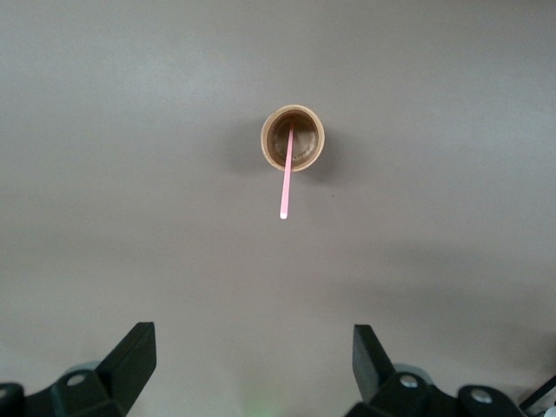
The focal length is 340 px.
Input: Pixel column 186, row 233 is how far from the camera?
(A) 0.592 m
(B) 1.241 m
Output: (A) 0.592 m
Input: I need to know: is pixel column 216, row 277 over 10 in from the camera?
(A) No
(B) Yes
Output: (B) Yes
